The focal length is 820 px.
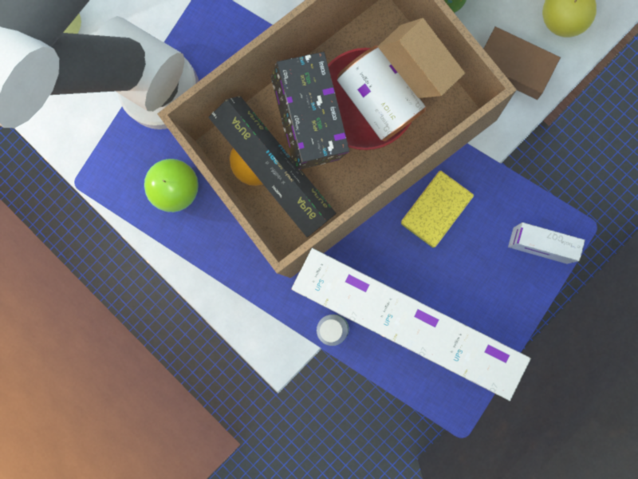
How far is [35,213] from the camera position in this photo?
2167 mm

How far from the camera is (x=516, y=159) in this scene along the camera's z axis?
6.866ft

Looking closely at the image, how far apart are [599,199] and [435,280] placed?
1.043 metres

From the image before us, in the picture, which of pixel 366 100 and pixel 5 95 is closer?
pixel 5 95

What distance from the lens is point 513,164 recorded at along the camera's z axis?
2.092 metres

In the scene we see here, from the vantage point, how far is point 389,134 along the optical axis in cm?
109.3

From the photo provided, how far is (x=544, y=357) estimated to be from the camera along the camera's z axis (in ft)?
5.865

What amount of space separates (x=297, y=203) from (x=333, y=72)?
21.8 centimetres

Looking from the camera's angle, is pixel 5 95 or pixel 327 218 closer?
pixel 5 95

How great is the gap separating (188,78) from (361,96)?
0.277 metres

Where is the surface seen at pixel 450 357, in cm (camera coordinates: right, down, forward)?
(15.7, 14.1, 98.7)

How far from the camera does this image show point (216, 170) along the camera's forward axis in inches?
47.30

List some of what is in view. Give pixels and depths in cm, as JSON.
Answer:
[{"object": "box", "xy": [411, 324], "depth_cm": 99.3}, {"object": "sponge", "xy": [436, 209], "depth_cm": 116.9}]

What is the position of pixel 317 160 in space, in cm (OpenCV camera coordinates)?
(-0.2, -10.4, 108.9)

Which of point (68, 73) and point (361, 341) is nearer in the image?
point (68, 73)

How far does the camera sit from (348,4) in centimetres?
115.6

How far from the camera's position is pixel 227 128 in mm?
1100

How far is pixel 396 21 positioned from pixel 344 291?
45.4cm
